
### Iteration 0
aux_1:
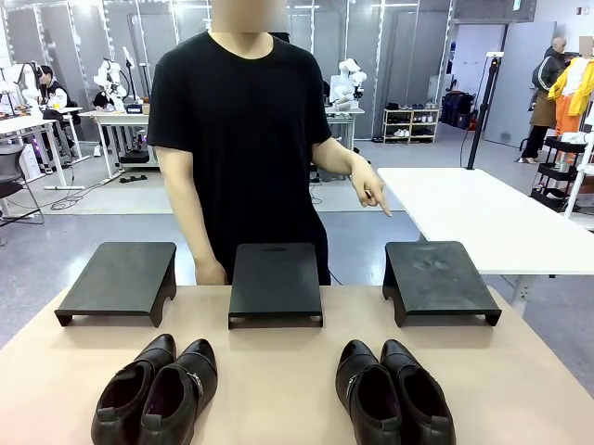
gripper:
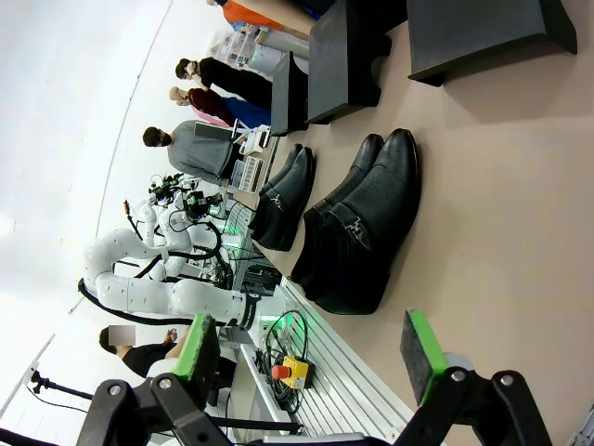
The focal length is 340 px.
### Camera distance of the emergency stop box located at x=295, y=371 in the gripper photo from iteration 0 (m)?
Depth: 0.83m.


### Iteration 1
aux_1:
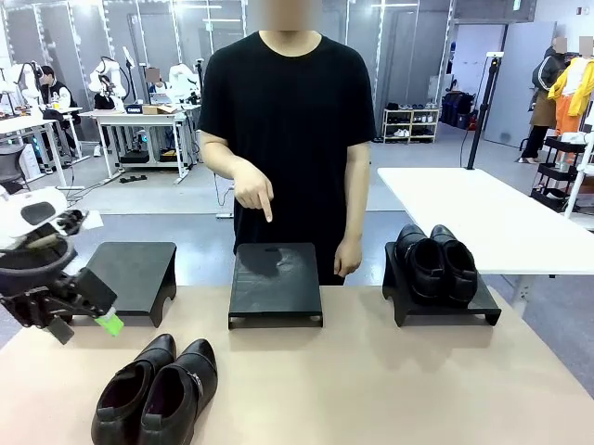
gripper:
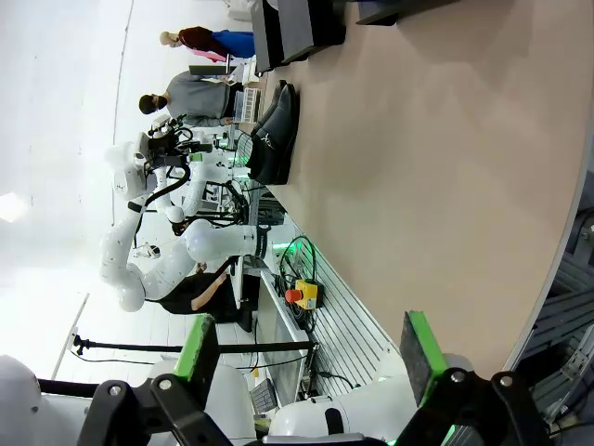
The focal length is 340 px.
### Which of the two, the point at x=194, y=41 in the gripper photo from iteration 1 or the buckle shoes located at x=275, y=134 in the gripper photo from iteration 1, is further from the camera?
The more distant is the point at x=194, y=41 in the gripper photo from iteration 1.

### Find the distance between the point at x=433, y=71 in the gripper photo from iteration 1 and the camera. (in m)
Approximately 0.34m.

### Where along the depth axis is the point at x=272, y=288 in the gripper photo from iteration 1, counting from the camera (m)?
That's 1.35m.

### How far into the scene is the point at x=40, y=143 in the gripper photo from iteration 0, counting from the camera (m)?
Roughly 3.47m.

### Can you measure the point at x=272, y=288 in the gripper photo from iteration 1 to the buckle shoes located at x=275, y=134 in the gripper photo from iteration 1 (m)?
Straight line: 0.71m.

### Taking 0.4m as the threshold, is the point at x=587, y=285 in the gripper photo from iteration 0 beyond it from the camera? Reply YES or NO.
NO

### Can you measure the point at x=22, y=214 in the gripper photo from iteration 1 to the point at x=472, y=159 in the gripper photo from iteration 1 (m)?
My estimate is 5.35m.

